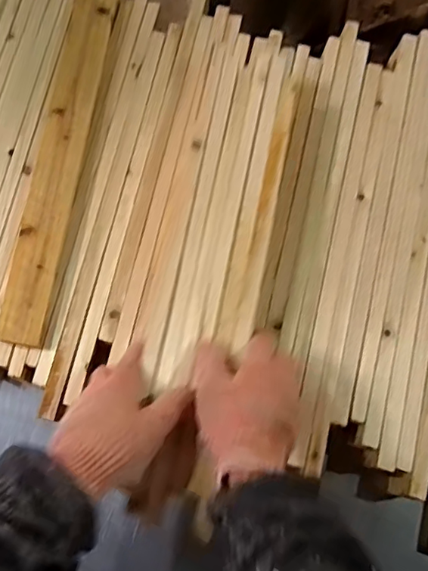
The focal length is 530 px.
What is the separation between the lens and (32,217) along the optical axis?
0.582 metres

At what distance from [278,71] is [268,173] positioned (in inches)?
5.07

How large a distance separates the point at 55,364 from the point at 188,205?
225mm

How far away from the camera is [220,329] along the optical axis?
1.753 feet

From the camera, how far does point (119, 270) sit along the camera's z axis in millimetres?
595

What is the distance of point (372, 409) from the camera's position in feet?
1.876

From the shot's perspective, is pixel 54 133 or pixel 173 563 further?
pixel 54 133

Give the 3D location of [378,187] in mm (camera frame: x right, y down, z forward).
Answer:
(190, -114, 646)

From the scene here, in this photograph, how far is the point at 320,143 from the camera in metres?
0.656

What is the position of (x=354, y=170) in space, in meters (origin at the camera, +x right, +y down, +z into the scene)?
(0.163, -0.135, 0.650)

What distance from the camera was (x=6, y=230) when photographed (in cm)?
59.4

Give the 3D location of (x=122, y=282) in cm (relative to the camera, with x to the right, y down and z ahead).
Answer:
(-10.4, -0.3, 59.3)

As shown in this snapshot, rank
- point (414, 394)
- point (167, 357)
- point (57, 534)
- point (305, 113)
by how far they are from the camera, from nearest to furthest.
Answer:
point (57, 534) → point (167, 357) → point (414, 394) → point (305, 113)

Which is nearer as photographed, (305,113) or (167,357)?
(167,357)

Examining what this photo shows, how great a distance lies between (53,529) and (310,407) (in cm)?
30.4

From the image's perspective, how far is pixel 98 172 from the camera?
618 mm

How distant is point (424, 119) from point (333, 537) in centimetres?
51.1

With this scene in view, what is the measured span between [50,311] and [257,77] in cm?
35.4

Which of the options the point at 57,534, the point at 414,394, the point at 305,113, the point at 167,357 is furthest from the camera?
the point at 305,113

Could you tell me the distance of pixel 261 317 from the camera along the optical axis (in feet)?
1.931

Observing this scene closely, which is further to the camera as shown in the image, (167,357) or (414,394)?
(414,394)

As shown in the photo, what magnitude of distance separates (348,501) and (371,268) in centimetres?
25.8

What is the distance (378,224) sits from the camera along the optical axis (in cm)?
63.3
